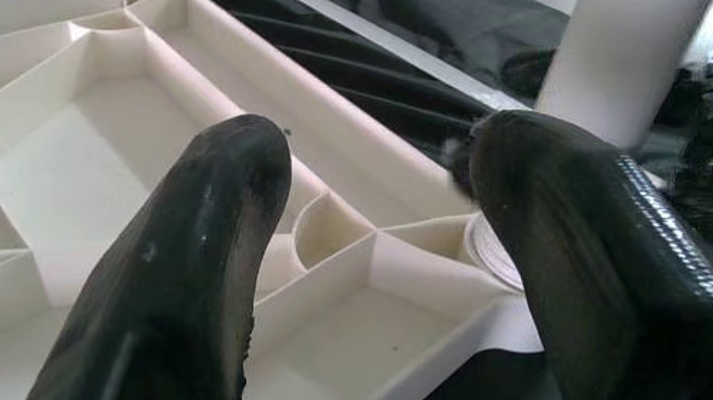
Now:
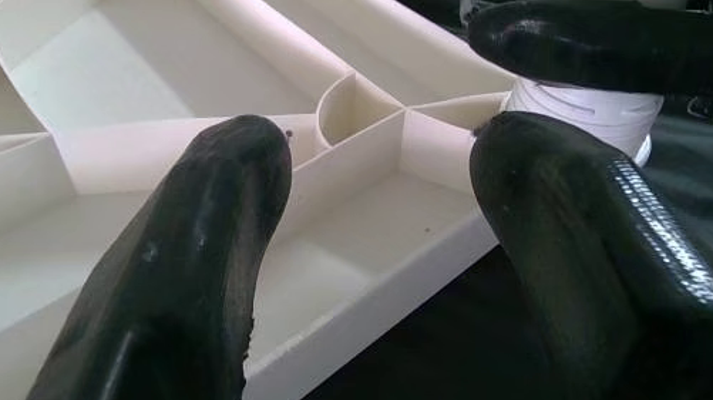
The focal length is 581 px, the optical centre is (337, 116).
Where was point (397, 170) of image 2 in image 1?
[367, 292]
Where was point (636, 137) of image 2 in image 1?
hidden
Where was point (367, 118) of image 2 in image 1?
[341, 241]
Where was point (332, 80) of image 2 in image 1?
[308, 198]
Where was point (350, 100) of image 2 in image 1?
[325, 221]
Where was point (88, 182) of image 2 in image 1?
[63, 293]
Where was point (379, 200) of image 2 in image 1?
[349, 323]
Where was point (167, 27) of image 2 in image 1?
[146, 128]
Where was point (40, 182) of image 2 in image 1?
[12, 298]
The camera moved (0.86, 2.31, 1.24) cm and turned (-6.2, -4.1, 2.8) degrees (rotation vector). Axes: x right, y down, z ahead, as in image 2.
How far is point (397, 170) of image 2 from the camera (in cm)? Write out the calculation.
Match in image 1: (367, 292)
Lens distortion: small
Without the rotation = (367, 292) rotated by (6.2, 4.1, -2.8) degrees = (415, 224)
Parallax in y = 224 - 170 = 54 px
Pixels from centre = 224 - 116 = 108 px
Depth = (focal length * move down - pixels from centre * move ahead) / parallax = (581 * 2.31 - 108 * 1.24) / 54 = (1342.11 - 133.92) / 54 = 1208.19 / 54 = 22.4 cm
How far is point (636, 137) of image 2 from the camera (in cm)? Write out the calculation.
Match in image 1: hidden, so can't triangulate
Estimated depth ≈ 19.4 cm
